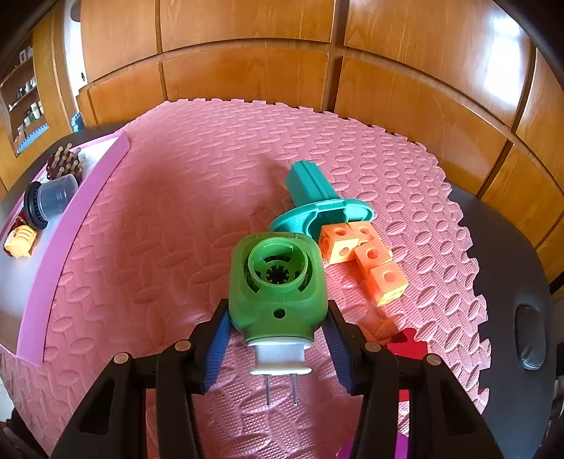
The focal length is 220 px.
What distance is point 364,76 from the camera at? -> about 0.261 meters
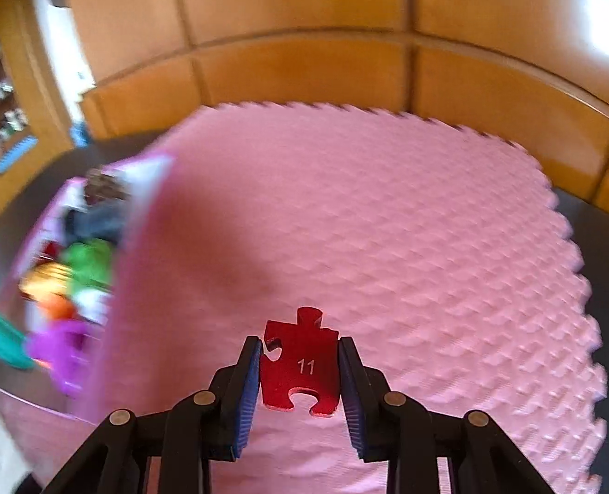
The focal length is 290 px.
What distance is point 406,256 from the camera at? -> about 0.210 meters
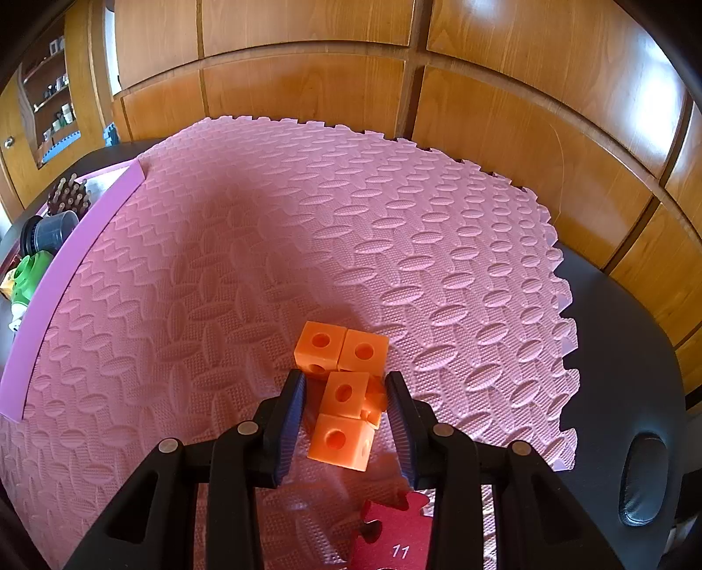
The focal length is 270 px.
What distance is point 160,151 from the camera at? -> about 0.282 meters
